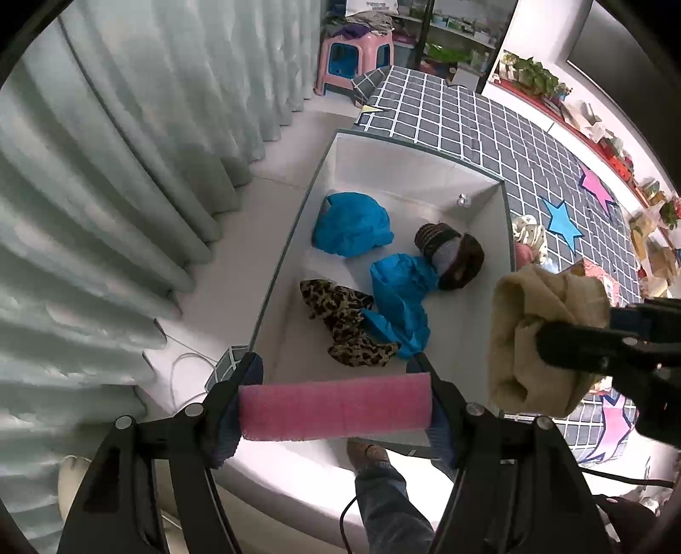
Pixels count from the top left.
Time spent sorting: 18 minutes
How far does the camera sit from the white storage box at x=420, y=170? 27.0 centimeters
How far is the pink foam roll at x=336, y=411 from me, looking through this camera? 8.0 centimeters
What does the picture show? A gripper holds a pink cylinder near an open white bin containing crumpled blue, leopard-print and dark fabric items, beside a table with a grid-patterned cloth and a pale curtain.
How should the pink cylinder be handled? Grip it gently at both ends
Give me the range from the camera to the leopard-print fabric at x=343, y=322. 22.1 centimeters
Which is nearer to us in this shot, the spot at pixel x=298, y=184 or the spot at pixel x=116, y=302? The spot at pixel x=116, y=302
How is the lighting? Bright, with some overexposed white areas
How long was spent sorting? Sorting took 18 minutes.
